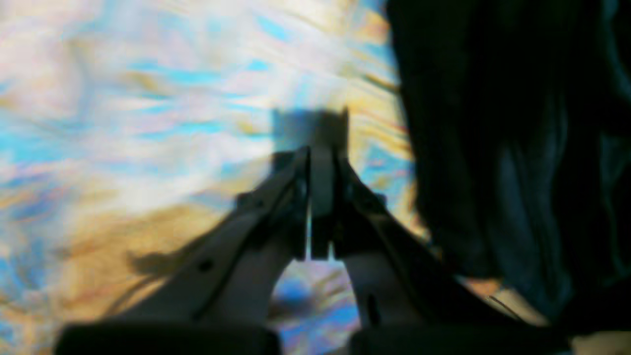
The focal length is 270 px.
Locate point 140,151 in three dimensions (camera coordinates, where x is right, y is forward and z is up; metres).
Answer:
(-0.084, 0.125, 0.014)

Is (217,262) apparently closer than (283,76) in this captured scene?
Yes

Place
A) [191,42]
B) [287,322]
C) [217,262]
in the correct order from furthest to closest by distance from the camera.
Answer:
1. [287,322]
2. [191,42]
3. [217,262]

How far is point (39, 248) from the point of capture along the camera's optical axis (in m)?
0.140

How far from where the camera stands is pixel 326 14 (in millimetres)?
111

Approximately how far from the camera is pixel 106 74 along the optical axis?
0.116 meters

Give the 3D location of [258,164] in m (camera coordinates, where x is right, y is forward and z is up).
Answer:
(-0.030, 0.127, 0.007)

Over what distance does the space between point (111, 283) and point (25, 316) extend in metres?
0.062

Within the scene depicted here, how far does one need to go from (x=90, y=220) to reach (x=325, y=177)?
126 mm

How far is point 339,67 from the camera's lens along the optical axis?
0.117 metres

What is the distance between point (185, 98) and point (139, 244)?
8.0 cm

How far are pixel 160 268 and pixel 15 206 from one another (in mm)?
78

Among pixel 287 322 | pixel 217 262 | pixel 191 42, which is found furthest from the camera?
pixel 287 322

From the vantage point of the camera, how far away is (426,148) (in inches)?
5.05

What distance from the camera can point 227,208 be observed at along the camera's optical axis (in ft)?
0.436

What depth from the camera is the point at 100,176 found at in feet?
0.420

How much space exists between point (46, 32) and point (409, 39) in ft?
0.509

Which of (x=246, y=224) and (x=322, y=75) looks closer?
(x=246, y=224)

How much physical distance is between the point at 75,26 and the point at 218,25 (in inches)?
2.40

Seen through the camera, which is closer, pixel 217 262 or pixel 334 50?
pixel 217 262

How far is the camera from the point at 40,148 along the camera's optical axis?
0.124 metres

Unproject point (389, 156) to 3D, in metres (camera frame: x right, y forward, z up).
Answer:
(0.033, 0.128, 0.011)

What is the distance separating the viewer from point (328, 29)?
0.368 ft
